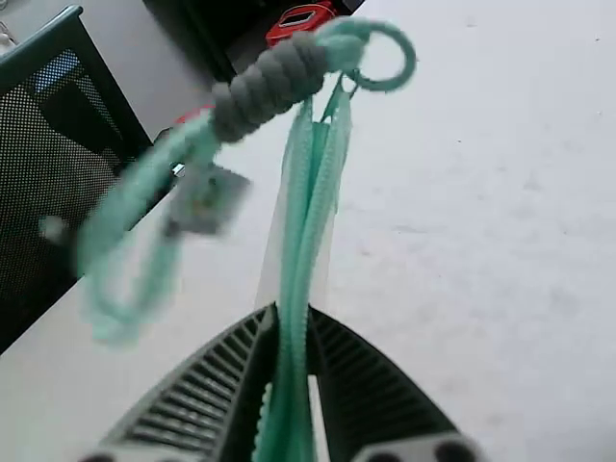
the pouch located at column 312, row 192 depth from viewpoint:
129 millimetres
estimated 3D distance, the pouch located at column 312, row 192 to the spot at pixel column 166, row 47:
2400 millimetres
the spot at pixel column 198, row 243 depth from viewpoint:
429 millimetres
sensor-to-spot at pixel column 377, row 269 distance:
312 millimetres
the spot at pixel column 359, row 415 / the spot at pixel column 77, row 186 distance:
624 millimetres
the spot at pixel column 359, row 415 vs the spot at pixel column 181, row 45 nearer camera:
the spot at pixel column 359, row 415
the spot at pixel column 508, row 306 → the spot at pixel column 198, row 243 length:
287 millimetres
